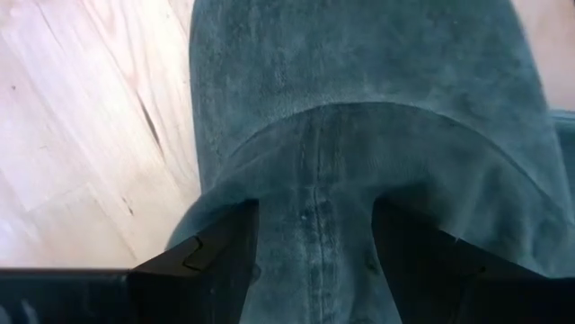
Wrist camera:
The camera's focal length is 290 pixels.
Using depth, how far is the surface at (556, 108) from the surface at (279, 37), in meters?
Roughly 0.171 m in a straight line.
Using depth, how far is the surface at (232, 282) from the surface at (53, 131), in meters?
Roughly 0.166 m in a straight line.
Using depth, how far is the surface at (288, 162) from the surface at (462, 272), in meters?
Roughly 0.063 m in a straight line.
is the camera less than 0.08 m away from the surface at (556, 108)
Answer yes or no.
no
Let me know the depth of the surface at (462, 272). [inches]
The camera is 2.4 in from the surface at (462, 272).
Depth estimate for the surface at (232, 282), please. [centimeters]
It's about 7.6 cm away.
